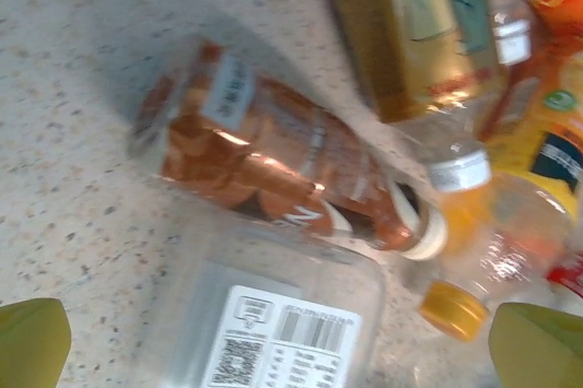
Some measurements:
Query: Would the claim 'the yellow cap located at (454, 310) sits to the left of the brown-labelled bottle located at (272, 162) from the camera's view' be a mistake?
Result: Yes
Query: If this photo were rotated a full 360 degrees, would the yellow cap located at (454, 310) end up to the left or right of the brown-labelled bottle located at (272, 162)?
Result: Right
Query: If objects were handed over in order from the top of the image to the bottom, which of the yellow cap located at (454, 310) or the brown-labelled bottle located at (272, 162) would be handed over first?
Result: The brown-labelled bottle
